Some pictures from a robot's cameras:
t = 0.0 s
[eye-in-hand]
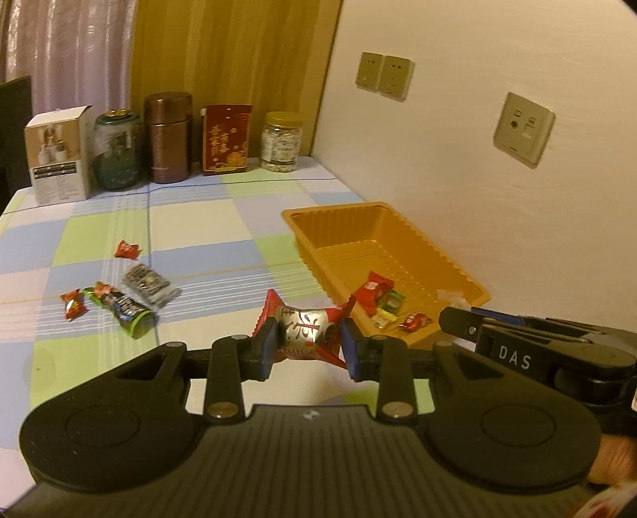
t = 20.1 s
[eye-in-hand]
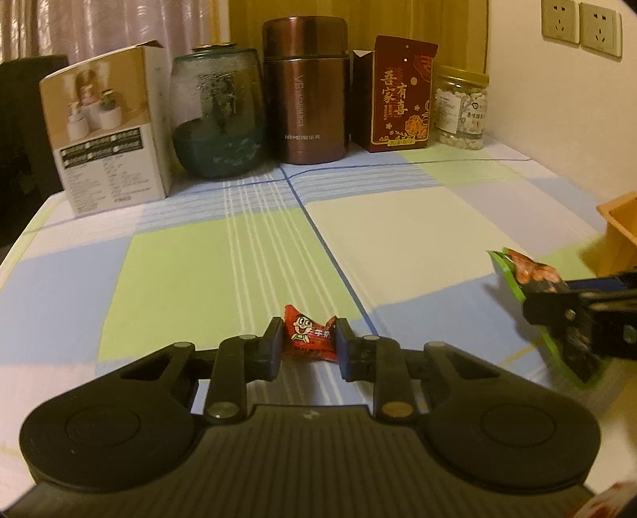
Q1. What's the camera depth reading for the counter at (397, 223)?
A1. That's 10.4 inches.

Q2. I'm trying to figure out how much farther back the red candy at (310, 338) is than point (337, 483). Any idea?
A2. The red candy at (310, 338) is farther by 4.0 inches.

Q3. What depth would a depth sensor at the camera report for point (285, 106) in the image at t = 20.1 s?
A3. 13.1 inches or so.

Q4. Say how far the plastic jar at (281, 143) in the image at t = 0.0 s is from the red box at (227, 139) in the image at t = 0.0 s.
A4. roughly 5.2 inches

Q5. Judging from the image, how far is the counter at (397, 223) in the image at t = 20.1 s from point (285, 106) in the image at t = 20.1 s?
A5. About 8.0 inches, straight-line.

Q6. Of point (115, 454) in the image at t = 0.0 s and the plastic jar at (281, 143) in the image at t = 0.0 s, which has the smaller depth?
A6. Point (115, 454) in the image at t = 0.0 s is closest.

